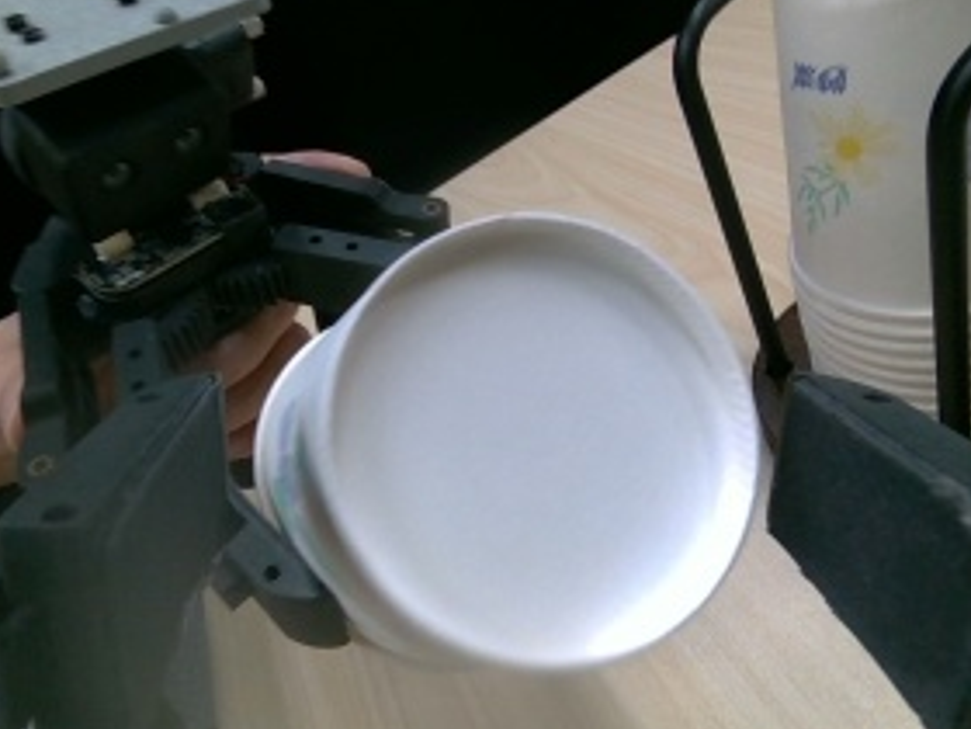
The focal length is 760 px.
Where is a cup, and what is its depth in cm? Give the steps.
Pixel: (508, 446)
Endpoints: (386, 274), (658, 638)
Size in the image = sqrt((658 - 386)**2 + (638 - 274)**2) = 454 px
Real size ~ 5.4 cm
Distance = focal length * real size / size in the image = 760 * 5.4 / 454 = 9.0 cm
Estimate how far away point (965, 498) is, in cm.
6.8
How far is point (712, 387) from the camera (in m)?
0.10
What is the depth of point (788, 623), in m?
0.20
